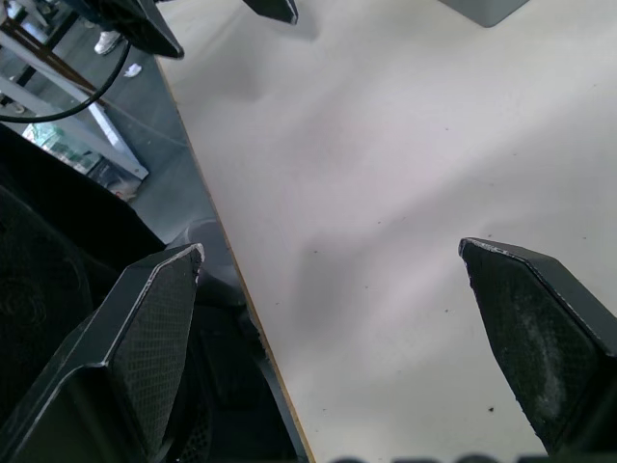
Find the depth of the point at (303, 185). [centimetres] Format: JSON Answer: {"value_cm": 18.7}
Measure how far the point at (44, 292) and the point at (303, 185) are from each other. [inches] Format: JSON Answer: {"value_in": 5.1}
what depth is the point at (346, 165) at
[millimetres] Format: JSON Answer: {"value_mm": 181}
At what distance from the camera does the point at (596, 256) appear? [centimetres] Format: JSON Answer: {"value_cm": 12.1}
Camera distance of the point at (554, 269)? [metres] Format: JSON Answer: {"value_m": 0.074}
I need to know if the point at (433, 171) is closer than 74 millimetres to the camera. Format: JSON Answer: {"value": false}
